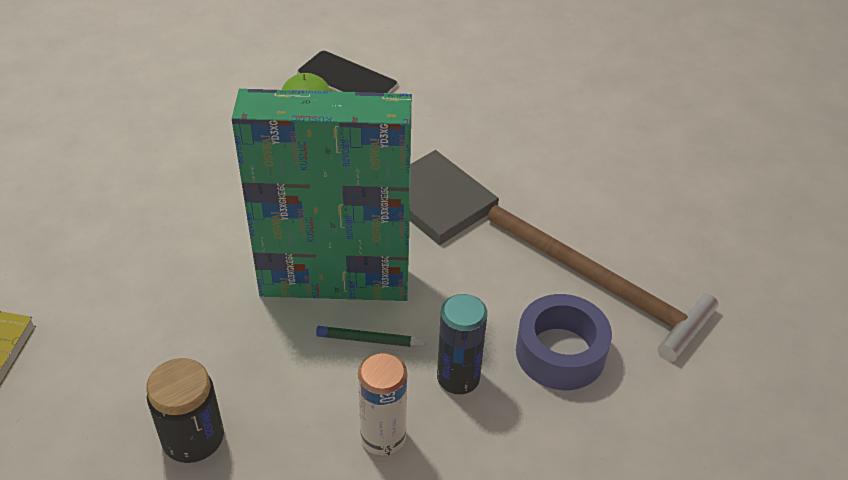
Seen from the camera, which is farther off, the box located at (326, 191) or the phone located at (347, 75)? Use a full sentence.
Of the box located at (326, 191) and the phone located at (347, 75), the more remote from the camera is the phone.
Seen from the camera, which is farther off, the jar located at (185, 410) or the marker located at (368, 336)? Use a full sentence.
Of the jar located at (185, 410) and the marker located at (368, 336), the more remote from the camera is the marker.
Seen from the camera, which is farther off, the surface at (553, 358) or the surface at (229, 41)? Use a full sentence.
Of the surface at (553, 358) and the surface at (229, 41), the more remote from the camera is the surface at (229, 41).
Seen from the camera, which is farther off, the surface at (615, 10) or the surface at (414, 152)? Use a full sentence.
Of the surface at (615, 10) and the surface at (414, 152), the more remote from the camera is the surface at (615, 10).
distance camera the surface at (225, 138)
(in meters) Use a full sentence.
The camera sees the surface at (225, 138) at a depth of 1.48 m.
Say the depth of the surface at (393, 83). (in meters) Use a full sentence.
The z-distance from the camera to the surface at (393, 83) is 1.57 m.
Distance, the box located at (326, 191) to the marker located at (368, 336) (meters)? Use a full sentence.
From the box located at (326, 191) to the marker located at (368, 336) it is 0.20 m.
